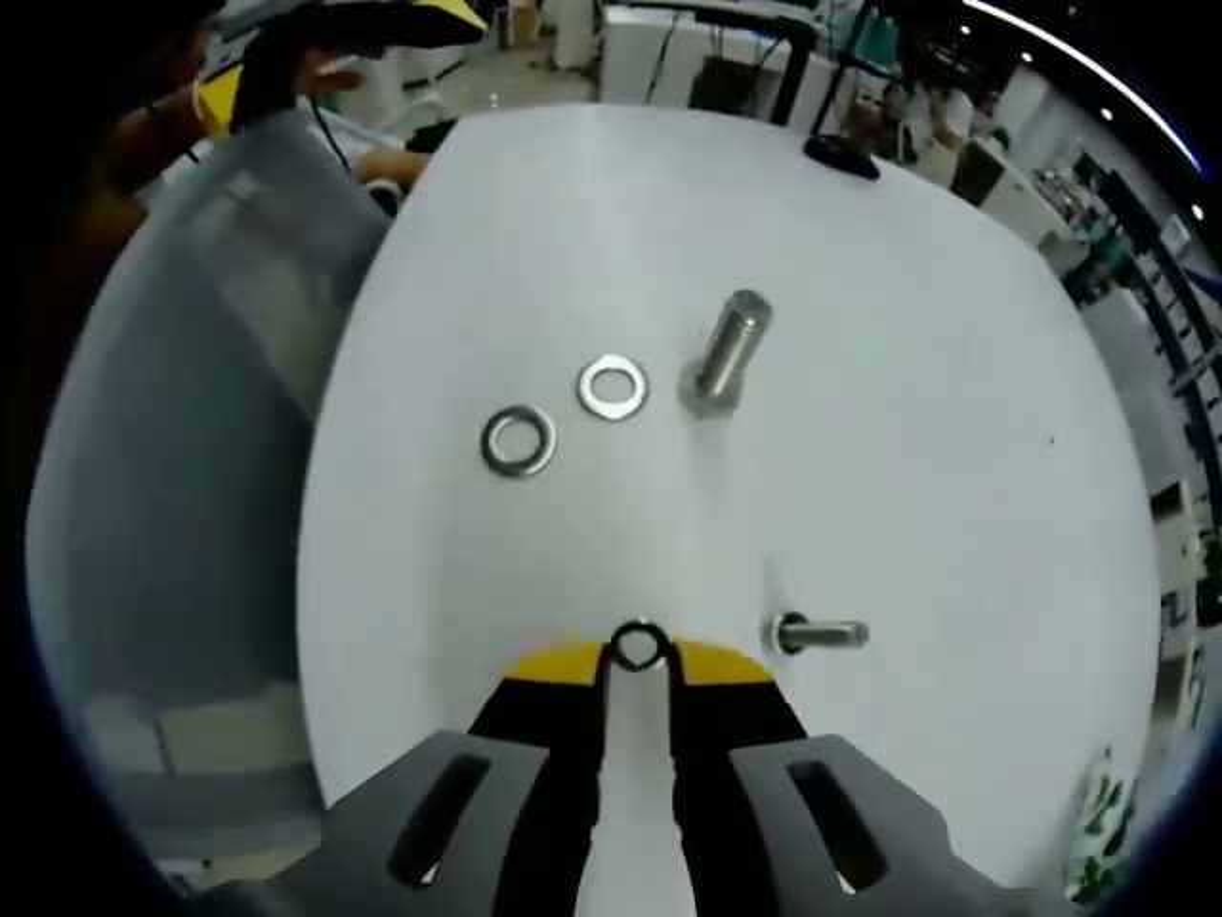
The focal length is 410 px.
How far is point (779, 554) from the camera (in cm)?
17.3
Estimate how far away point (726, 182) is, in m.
0.29
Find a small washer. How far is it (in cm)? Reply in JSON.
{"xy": [608, 363], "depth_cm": 20.1}
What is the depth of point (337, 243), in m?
0.21
